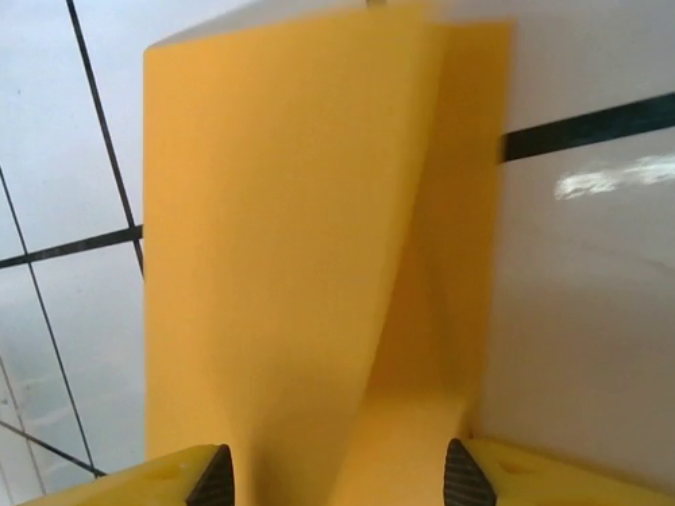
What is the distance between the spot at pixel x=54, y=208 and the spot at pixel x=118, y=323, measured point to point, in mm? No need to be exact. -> 51 mm.
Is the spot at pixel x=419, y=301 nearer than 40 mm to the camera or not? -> No.
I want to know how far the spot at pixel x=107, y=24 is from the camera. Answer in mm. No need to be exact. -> 139 mm.
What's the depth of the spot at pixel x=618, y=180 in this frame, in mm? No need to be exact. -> 69 mm.
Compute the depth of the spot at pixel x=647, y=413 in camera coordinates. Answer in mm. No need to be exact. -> 73 mm.
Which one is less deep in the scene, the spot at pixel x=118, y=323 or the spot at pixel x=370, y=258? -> The spot at pixel x=370, y=258.
